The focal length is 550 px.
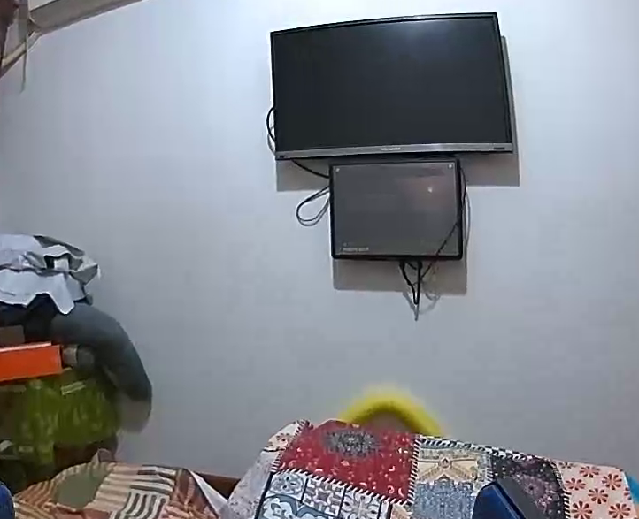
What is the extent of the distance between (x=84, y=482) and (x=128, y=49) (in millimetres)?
1570

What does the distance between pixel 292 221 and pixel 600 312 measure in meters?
1.011

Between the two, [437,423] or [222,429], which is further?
[222,429]

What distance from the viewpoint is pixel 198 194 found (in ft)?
6.041

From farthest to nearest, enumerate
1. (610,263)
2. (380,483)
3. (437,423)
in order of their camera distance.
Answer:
(437,423) → (610,263) → (380,483)

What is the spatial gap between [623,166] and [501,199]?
41.7cm

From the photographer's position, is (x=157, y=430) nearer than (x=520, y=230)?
No

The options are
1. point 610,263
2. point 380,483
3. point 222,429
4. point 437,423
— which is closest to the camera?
point 380,483

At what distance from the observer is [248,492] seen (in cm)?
86.2

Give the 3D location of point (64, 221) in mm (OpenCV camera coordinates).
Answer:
(-997, -171, 1994)

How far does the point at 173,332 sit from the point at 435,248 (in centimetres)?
95.1

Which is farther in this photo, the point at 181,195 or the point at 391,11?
the point at 181,195

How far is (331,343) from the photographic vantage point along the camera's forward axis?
173.1cm

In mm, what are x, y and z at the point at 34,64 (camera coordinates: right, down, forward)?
(-1199, -899, 2053)

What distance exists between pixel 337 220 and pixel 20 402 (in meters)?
1.153

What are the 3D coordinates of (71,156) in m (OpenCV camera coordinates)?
(-0.963, -0.434, 1.985)

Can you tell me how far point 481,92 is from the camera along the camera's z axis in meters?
1.523

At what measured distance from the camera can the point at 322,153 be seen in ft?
5.433

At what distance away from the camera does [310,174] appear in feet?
5.699

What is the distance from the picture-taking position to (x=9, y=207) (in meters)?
2.072

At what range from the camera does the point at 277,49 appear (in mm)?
1692

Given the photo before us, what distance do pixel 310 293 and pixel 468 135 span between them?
69.8 cm

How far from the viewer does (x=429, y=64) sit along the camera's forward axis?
1562mm
